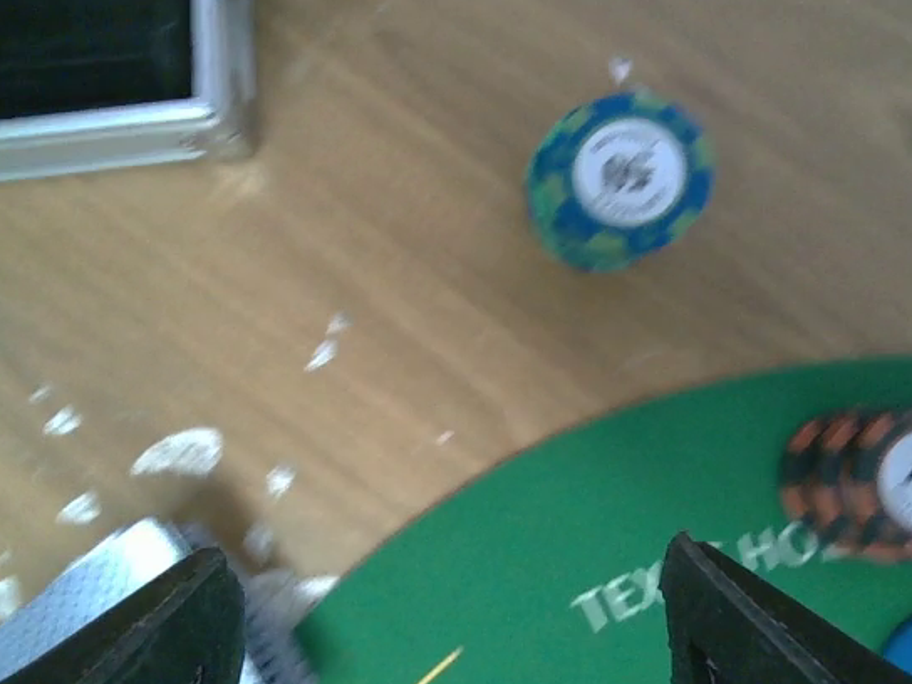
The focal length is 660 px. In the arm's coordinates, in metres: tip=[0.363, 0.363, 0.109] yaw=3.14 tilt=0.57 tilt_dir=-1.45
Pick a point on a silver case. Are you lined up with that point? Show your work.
Silver case: pixel (215, 123)
Where the gripper would land: (479, 505)
Offset right in the picture ≈ -0.068 m
Offset up in the picture ≈ 0.105 m
Picture right, in the arm's axes = (cos(yaw), sin(yaw)) = (cos(3.14), sin(3.14)) = (-1.000, 0.002)
Picture up, in the arm's axes = (-sin(yaw), cos(yaw)) = (-0.002, -1.000)
Move = offset right × picture right + offset up × picture up = -0.068 × (-1.000, 0.002) + 0.105 × (-0.002, -1.000) = (0.068, -0.105) m
New position = tip + move = (0.363, 0.363) + (0.068, -0.105) = (0.431, 0.258) m
Length of the move = √(0.068² + (-0.105)²) = 0.125 m
Lined up (within 0.02 m)? 0.125 ≥ 0.02, so no
